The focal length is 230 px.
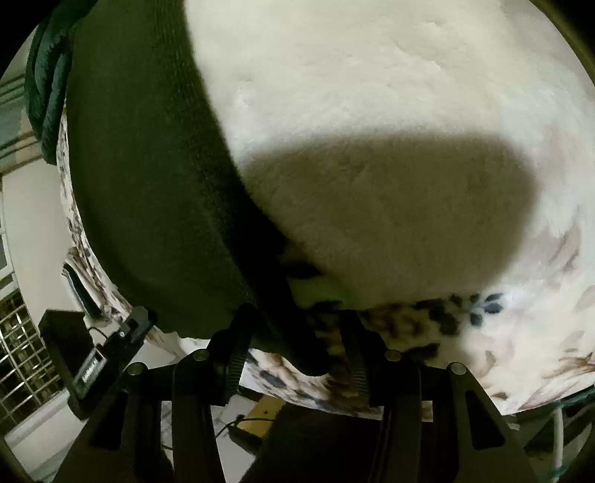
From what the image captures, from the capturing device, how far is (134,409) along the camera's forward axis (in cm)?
4.5

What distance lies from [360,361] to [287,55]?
110 mm

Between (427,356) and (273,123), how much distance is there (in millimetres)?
123

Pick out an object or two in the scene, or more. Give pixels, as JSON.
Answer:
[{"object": "bedspread", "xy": [409, 130]}, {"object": "dark teal cloth", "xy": [45, 93]}]

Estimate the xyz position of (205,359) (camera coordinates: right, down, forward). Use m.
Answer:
(-0.033, 0.039, 0.071)

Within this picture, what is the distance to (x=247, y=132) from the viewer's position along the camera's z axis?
0.243 ft

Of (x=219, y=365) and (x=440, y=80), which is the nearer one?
(x=440, y=80)

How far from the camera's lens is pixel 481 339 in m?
0.072

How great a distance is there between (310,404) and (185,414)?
170mm

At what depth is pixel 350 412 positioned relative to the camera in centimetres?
15.4

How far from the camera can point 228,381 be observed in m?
0.067

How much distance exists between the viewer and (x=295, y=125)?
6.7cm

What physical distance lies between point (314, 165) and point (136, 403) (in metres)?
0.099

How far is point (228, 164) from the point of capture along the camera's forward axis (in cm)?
8.5

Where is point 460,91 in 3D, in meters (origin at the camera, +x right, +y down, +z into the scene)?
(0.045, -0.044, 0.038)

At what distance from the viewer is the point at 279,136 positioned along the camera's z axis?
0.071m
